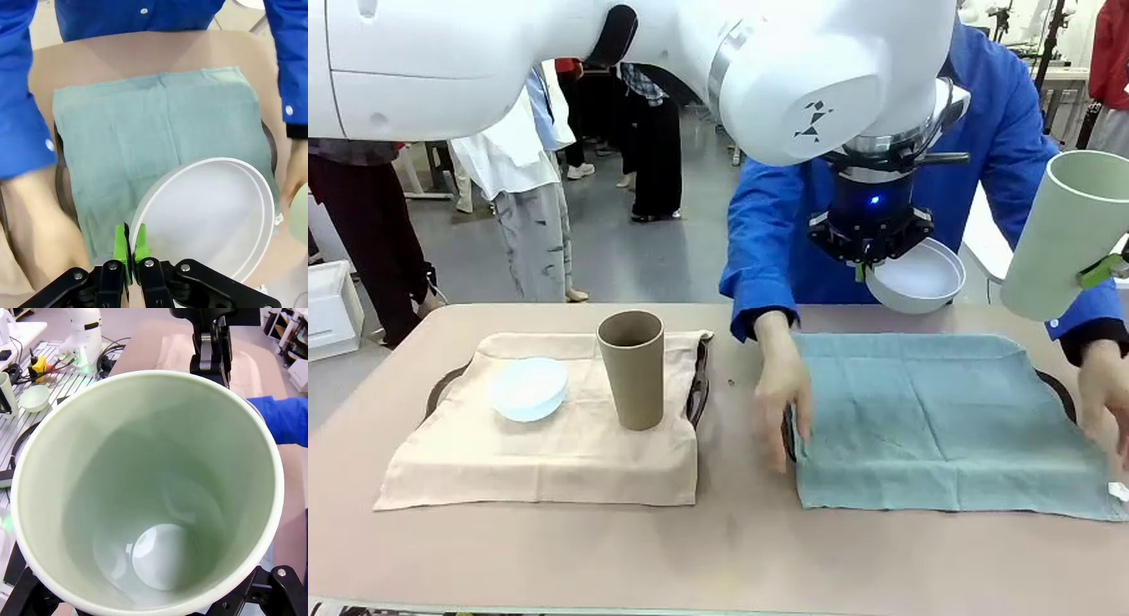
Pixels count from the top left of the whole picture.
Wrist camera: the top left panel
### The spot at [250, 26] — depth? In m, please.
1.614 m

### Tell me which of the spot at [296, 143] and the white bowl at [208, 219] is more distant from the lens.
the spot at [296, 143]

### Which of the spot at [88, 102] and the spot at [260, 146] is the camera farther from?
the spot at [260, 146]

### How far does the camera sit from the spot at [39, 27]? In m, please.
1.310 m

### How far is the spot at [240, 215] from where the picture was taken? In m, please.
0.169 m

